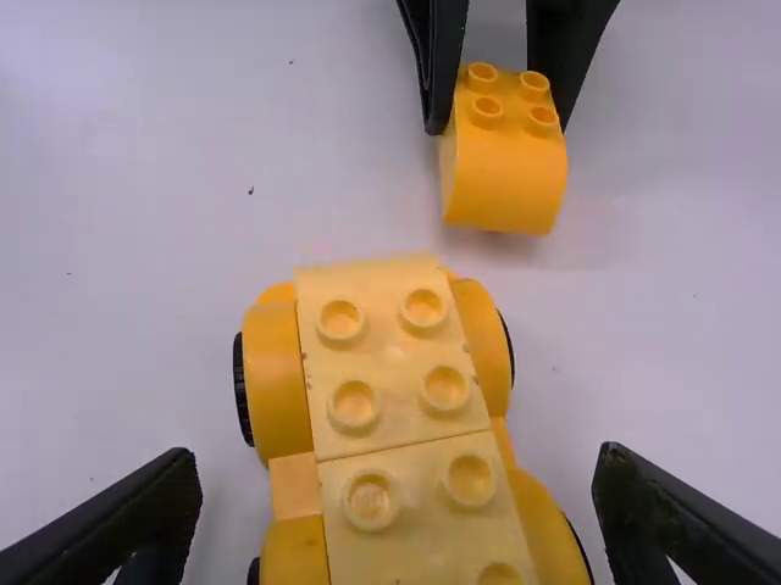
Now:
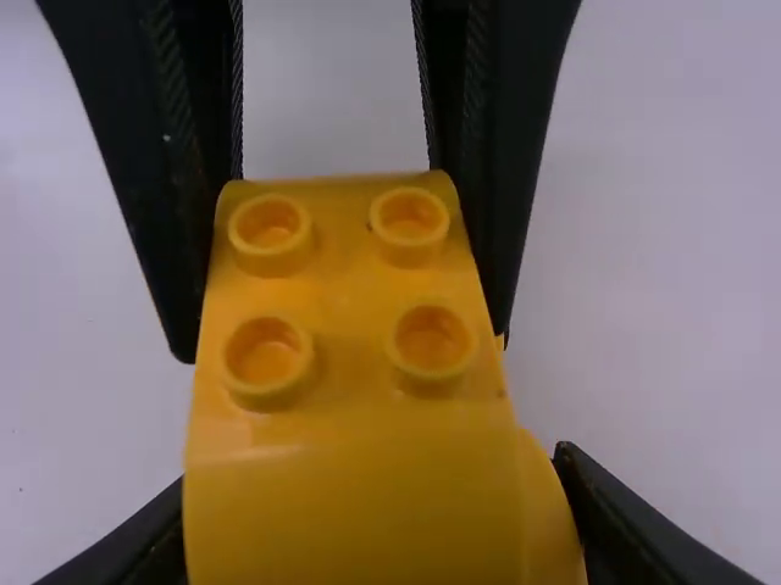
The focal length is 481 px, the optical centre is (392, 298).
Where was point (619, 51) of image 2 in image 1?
[692, 134]
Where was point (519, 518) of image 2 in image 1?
on the gripper
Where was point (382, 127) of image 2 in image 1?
hidden
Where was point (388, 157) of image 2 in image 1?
hidden
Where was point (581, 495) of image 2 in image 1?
on the gripper
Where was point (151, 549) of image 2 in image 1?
on the gripper
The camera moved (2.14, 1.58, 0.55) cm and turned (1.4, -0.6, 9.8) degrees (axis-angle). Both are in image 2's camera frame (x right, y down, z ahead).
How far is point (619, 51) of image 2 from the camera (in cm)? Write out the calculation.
In image 1: (692, 134)
Lens distortion: small
With the camera's turn undone = (692, 134) rotated by (-1.4, 0.6, -9.8) degrees = (665, 97)
Parallax in x = 665 - 619 = 46 px
Pixels from centre = 665 - 392 = 273 px
Depth = (focal length × move right - pixels from centre × move ahead) / parallax = (481 × 2.14 - 273 × 0.55) / 46 = (1029.34 - 150.15) / 46 = 879.19 / 46 = 19.1 cm
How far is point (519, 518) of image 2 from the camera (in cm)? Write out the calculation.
In image 1: it moves with the camera, so can't triangulate
Depth ≈ 5.2 cm
